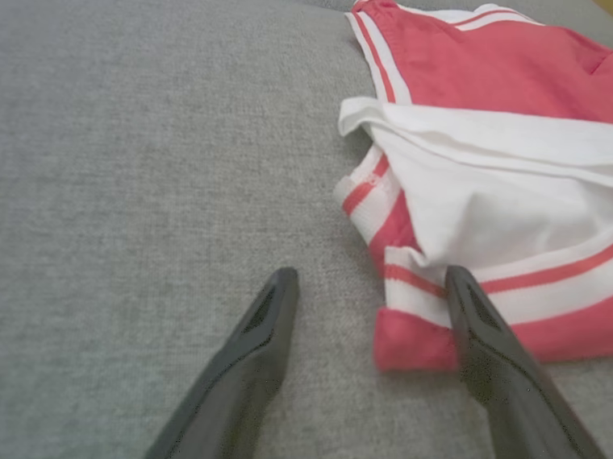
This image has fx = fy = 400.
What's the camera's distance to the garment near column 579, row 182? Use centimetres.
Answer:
12 cm, roughly.
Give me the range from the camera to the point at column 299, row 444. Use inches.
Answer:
Close to 3 in.
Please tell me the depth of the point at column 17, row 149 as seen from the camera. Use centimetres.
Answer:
It's 12 cm away.
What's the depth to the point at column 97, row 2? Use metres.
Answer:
0.19 m, roughly.
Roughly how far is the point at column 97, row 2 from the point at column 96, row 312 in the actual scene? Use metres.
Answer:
Roughly 0.17 m.
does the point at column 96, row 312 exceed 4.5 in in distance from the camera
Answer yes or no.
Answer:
No
